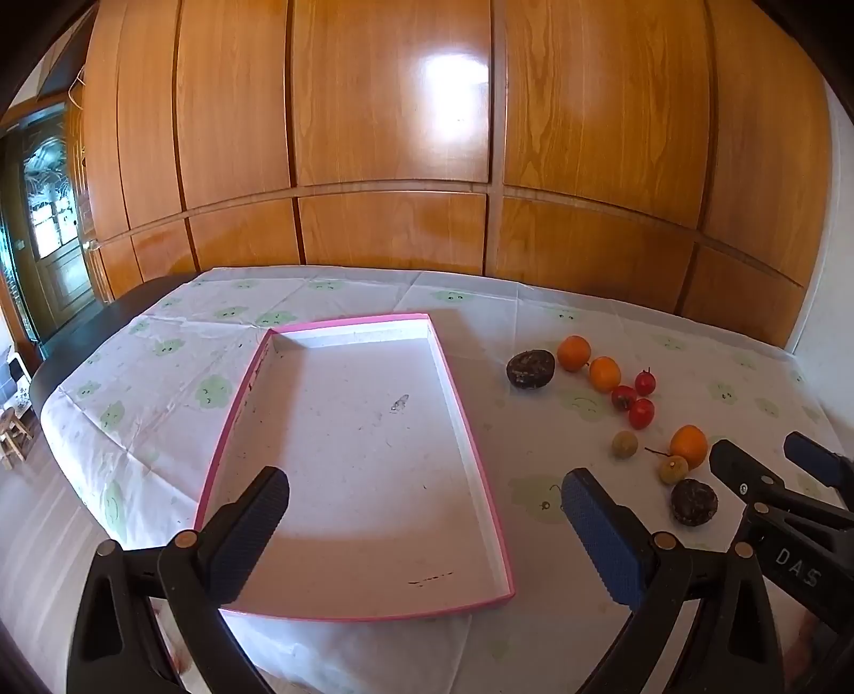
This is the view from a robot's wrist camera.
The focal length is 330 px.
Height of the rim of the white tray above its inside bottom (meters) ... 0.024
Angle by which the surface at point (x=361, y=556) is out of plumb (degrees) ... 90
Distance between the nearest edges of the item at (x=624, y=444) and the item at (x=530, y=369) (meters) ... 0.087
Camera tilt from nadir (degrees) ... 56
